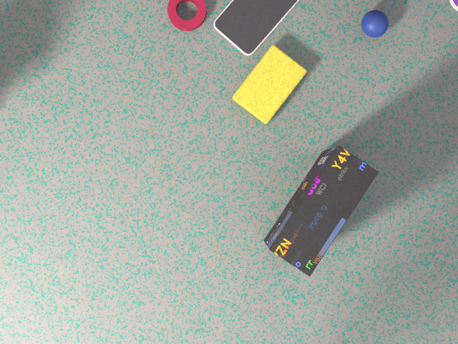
Q: Depth estimate for pixel 351,155, please. Report lengths in metres. Number only.
A: 1.0
Q: How far from pixel 242,51 is pixel 351,155, in metres? Number only.
A: 0.3
Q: How far off is pixel 285,5 from whoever took this picture, in metres? Number only.
A: 1.2
Q: What distance separates the ball at 374,24 from the camera, in metres? Number only.
A: 1.2
